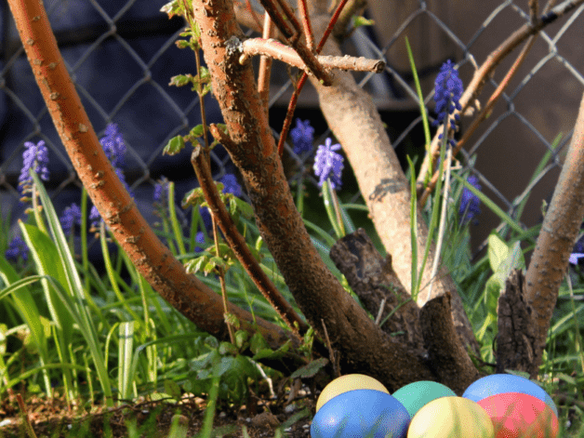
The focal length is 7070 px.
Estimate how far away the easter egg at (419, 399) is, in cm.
365.2
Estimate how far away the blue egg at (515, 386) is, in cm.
364.4
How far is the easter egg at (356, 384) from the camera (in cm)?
366.3
